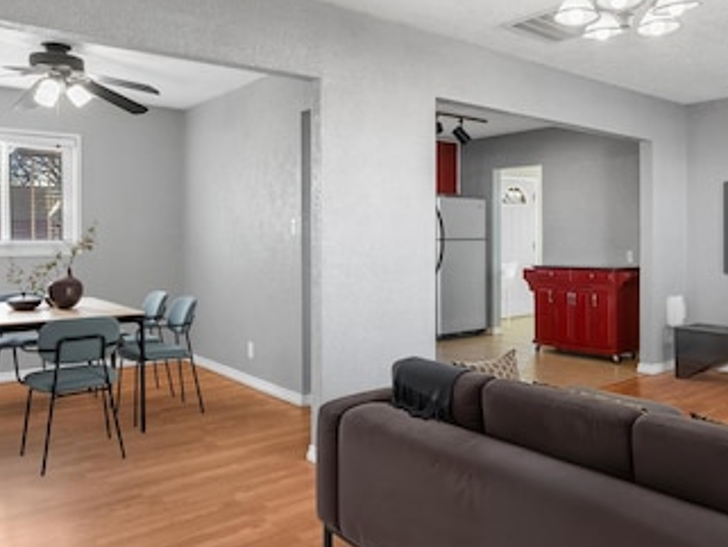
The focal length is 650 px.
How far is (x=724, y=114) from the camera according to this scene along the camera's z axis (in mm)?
5460

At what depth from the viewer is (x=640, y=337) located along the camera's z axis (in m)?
5.80

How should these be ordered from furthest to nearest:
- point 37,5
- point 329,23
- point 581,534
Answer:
1. point 329,23
2. point 37,5
3. point 581,534

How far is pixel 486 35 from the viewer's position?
4.06m

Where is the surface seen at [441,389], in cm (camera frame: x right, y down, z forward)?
(27, 39, 218)

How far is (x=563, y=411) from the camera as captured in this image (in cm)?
172

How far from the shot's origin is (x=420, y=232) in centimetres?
412

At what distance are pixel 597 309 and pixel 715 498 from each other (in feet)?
17.1

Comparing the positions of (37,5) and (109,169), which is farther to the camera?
(109,169)

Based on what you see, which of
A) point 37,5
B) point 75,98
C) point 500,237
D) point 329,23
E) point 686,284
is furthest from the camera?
point 500,237

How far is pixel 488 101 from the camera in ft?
14.4

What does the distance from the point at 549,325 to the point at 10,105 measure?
5396 millimetres

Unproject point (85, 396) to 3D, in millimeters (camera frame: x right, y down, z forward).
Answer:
(-2115, 953, 5815)

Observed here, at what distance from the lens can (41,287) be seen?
21.3 ft

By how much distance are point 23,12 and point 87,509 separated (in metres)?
2.25

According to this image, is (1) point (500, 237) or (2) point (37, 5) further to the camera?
(1) point (500, 237)

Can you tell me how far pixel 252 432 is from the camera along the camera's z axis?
4.58 meters

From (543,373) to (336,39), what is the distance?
3.60 metres

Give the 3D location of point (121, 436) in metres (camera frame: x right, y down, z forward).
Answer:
(-1.39, 0.97, 4.38)

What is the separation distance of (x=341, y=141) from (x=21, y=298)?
9.00 ft

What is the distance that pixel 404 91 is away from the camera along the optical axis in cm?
402

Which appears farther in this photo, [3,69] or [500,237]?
[500,237]

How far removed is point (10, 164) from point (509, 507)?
19.9 feet
